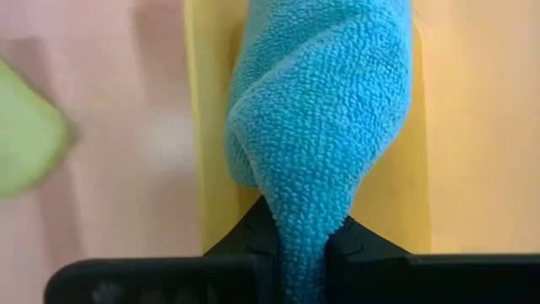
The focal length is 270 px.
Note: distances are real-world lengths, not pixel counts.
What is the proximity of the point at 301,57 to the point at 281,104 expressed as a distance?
17 millimetres

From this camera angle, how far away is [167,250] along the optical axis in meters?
0.15

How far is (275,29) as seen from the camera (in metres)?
0.09

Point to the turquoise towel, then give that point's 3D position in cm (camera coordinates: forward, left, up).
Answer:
(321, 101), at (7.6, -1.5, 1.4)

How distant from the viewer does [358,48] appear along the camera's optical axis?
0.263ft

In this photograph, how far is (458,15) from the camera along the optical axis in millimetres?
157

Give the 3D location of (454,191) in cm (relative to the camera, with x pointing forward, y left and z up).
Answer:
(16.0, -11.0, -2.3)

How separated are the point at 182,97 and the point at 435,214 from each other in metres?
0.16

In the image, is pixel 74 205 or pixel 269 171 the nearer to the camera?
pixel 269 171

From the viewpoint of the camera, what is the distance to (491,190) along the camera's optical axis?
161 millimetres

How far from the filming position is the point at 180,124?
0.15 m

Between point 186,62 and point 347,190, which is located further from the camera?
point 186,62

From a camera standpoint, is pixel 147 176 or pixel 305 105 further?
pixel 147 176

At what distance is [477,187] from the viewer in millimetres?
160

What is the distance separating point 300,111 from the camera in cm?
7.5

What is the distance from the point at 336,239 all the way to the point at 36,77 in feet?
0.54

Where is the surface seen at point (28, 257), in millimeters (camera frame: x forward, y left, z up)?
(141, 126, -55)
